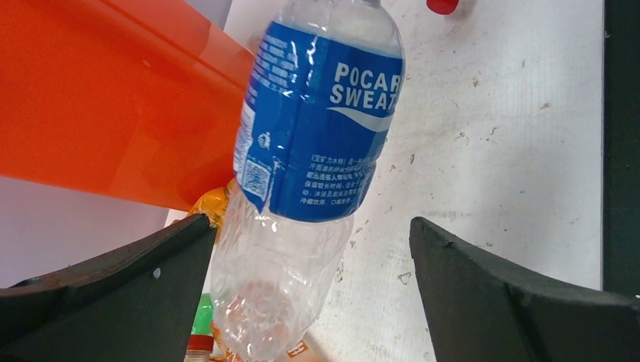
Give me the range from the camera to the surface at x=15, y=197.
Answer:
21.2 inches
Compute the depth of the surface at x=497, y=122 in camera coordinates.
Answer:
12.1 inches
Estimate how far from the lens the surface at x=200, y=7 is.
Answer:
30.5 inches
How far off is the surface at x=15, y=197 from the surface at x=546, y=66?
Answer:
29.3 inches
